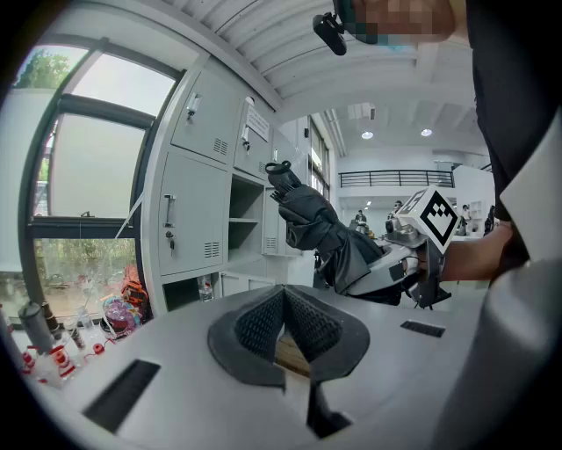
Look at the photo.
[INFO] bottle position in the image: (205,289)
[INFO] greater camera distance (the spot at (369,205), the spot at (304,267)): spot at (369,205)
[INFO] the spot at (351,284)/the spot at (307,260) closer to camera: spot at (351,284)
